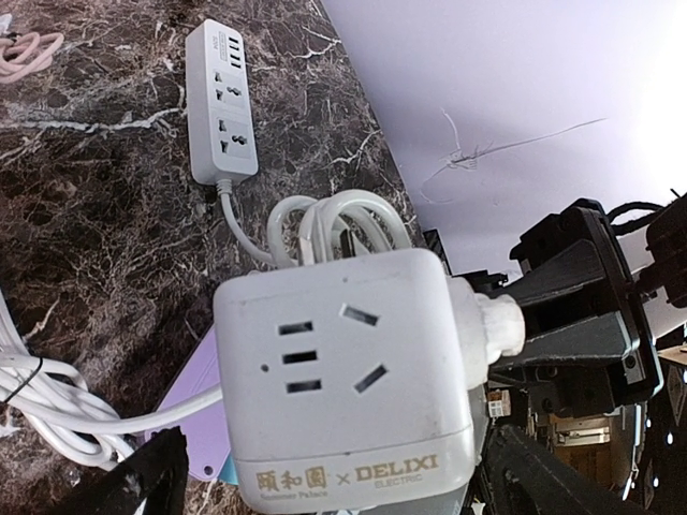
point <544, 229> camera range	16.7 cm
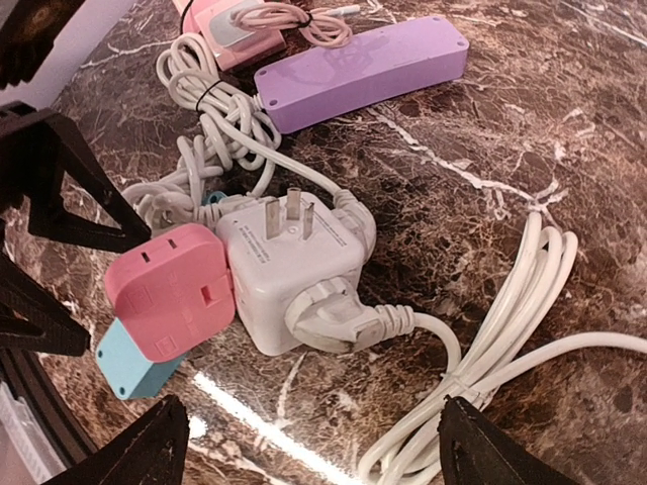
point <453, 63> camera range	21.7 cm
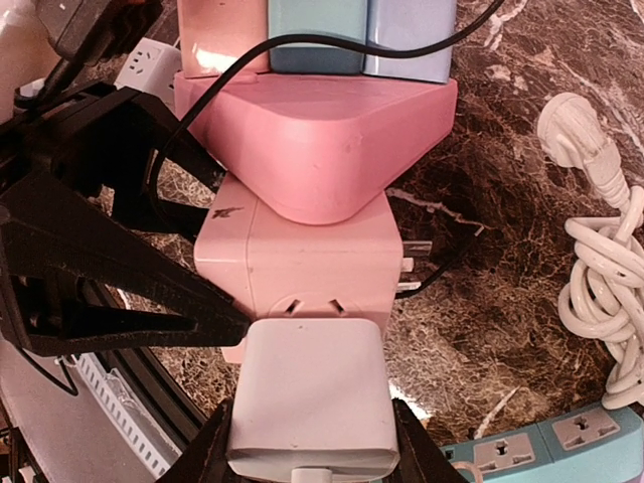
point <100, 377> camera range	30.6 cm
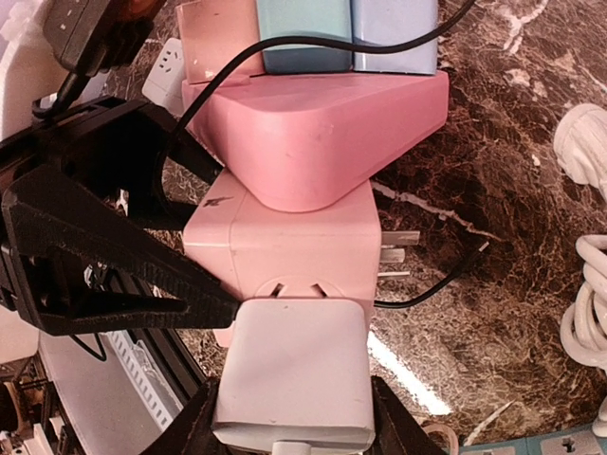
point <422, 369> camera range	17.3 cm
